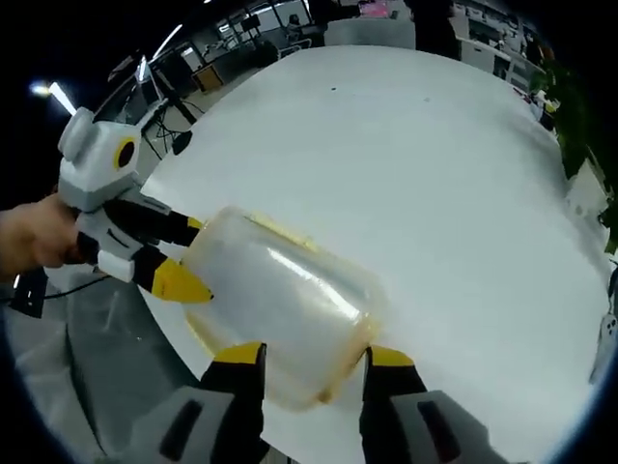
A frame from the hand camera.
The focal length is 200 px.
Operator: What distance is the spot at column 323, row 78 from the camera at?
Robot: 44.9 cm
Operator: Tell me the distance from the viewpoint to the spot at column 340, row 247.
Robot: 22.5 cm
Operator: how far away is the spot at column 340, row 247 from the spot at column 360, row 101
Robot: 34.0 cm
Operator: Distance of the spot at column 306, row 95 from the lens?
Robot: 41.4 cm
